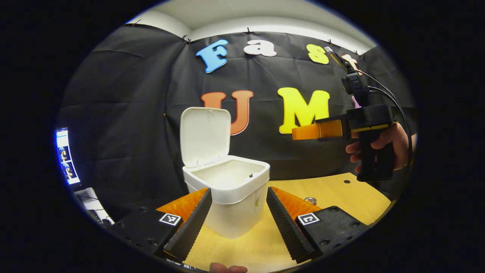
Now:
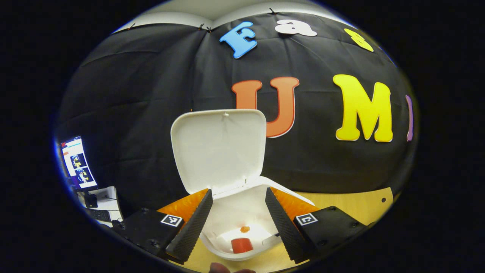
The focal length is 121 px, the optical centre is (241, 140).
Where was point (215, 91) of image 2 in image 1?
[187, 99]
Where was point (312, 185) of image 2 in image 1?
hidden
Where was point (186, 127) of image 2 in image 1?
[189, 115]
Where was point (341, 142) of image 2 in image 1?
[284, 135]
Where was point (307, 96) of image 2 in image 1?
[258, 104]
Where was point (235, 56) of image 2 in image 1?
[207, 71]
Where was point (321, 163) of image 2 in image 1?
[271, 152]
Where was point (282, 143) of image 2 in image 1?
[239, 138]
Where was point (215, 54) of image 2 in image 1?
[190, 66]
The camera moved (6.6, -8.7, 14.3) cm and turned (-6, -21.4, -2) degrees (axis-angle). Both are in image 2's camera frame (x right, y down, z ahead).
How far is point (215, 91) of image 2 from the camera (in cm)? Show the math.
Same point in image 1: (187, 99)
Lens distortion: too large to triangulate
Estimated depth ≈ 60.9 cm
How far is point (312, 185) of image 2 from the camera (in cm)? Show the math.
Same point in image 1: hidden, so can't triangulate
Estimated depth ≈ 46.8 cm
